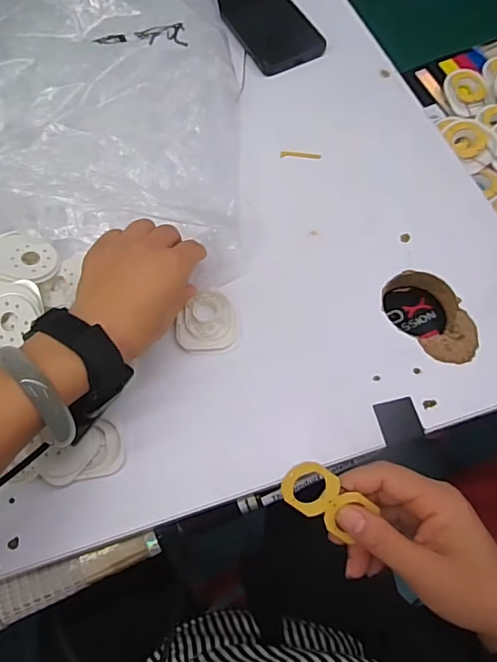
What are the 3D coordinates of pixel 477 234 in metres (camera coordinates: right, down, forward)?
(0.204, -0.087, 0.464)

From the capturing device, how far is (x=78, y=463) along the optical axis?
0.369 m

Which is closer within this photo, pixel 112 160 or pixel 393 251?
pixel 112 160

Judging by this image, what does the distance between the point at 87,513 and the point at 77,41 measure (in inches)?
15.89

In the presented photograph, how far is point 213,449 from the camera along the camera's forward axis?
1.266ft

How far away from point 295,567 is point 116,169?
446mm

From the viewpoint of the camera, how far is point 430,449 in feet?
3.412

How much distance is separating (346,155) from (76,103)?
0.849 ft

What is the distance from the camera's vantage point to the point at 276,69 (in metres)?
0.539

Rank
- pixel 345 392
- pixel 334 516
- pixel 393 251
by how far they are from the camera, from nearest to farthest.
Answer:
pixel 334 516, pixel 345 392, pixel 393 251

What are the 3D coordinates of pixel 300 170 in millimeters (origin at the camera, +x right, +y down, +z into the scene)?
(49, -158, 491)

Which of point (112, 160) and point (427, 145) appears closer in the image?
point (112, 160)

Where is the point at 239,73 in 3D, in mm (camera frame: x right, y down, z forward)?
(-12, -282, 540)

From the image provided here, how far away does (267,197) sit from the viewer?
0.475m

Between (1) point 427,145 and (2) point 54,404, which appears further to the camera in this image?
(1) point 427,145

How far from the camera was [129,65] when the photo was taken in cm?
42.8

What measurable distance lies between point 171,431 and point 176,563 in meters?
0.195

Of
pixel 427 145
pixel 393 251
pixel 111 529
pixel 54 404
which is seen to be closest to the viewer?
pixel 54 404

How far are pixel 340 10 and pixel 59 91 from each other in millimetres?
358

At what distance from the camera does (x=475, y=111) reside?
54.7 cm

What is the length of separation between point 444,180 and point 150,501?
391 mm

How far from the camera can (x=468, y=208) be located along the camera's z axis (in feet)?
1.555

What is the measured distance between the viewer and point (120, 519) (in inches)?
14.32
